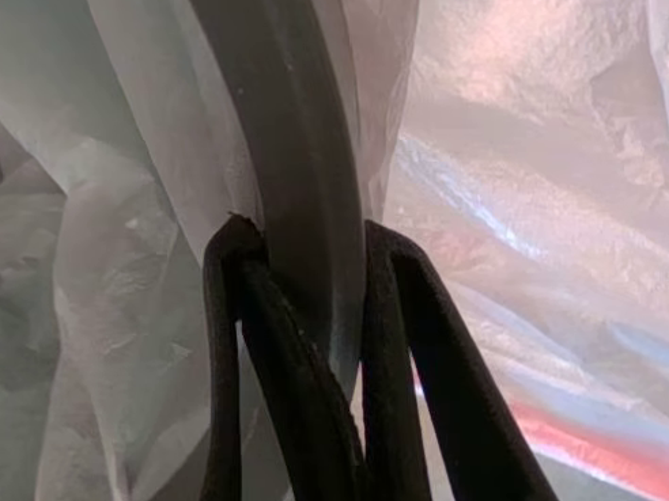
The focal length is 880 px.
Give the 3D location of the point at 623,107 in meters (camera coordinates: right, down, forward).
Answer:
(0.084, -0.041, 0.265)

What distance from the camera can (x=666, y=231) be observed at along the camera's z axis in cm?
27.0

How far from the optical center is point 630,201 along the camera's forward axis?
27.3 centimetres

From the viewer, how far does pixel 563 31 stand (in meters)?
0.260

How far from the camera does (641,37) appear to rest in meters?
0.253

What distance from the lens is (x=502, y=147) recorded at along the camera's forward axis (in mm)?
286

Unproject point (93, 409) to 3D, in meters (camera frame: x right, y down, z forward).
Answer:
(-0.051, 0.034, 0.183)

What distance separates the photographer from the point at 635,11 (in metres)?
0.251

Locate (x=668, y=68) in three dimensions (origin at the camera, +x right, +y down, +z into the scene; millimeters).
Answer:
(92, -51, 254)

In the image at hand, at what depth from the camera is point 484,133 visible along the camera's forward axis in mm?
286

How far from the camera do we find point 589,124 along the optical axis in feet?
0.891

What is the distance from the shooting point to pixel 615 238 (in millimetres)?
280
